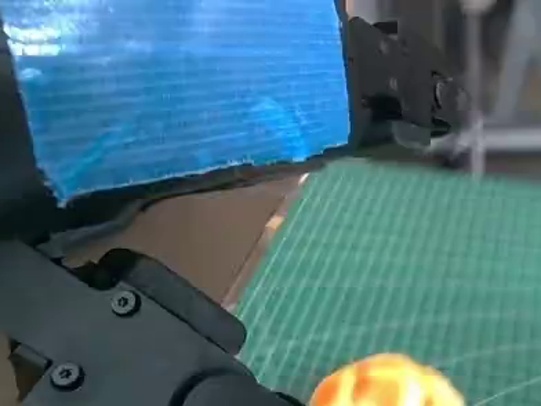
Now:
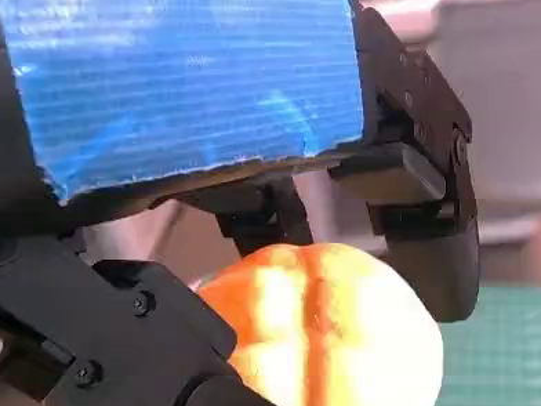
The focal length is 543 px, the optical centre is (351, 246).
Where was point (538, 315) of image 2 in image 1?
out of view
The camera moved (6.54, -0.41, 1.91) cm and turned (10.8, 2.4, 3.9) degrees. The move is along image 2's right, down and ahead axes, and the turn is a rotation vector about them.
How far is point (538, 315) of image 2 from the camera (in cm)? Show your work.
Match in image 1: out of view, so can't triangulate
Estimated depth ≈ 35.8 cm
